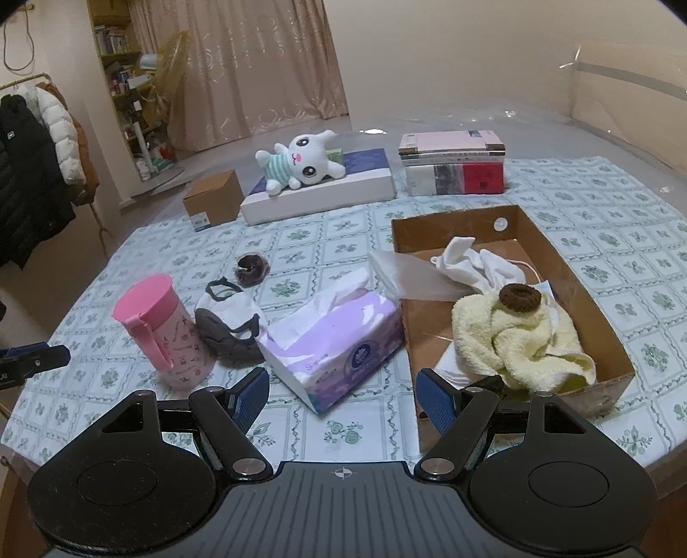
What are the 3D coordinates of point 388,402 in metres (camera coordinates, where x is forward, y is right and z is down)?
(0.316, 0.046, 0.109)

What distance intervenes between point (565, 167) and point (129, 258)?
4.210 ft

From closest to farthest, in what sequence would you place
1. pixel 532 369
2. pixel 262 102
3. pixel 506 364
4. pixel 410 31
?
1. pixel 532 369
2. pixel 506 364
3. pixel 410 31
4. pixel 262 102

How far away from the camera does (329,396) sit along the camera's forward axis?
311 millimetres

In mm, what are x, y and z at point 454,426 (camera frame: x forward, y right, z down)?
(72, 27, 32)

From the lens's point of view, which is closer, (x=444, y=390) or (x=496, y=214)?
(x=444, y=390)

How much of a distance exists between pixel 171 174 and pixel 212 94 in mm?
737

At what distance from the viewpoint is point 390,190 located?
0.669 metres

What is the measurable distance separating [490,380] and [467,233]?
30.4 cm

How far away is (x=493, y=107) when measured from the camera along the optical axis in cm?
125.3

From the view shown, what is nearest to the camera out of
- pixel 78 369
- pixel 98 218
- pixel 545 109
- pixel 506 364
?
pixel 506 364

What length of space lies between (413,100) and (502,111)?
0.443 meters

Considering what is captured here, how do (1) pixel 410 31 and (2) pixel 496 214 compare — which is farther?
(1) pixel 410 31

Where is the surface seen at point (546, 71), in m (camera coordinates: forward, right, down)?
(1.081, 1.035, -1.144)

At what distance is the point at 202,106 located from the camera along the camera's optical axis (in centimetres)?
190.5

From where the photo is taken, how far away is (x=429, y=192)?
2.210 feet

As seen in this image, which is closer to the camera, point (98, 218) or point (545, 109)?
point (545, 109)

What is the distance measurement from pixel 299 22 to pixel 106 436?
2353mm

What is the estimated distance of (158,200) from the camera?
1592 millimetres

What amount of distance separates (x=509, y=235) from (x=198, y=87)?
2360mm

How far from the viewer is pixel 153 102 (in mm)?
1586

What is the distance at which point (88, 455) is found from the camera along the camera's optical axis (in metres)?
0.047

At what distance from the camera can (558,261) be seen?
33.9 cm
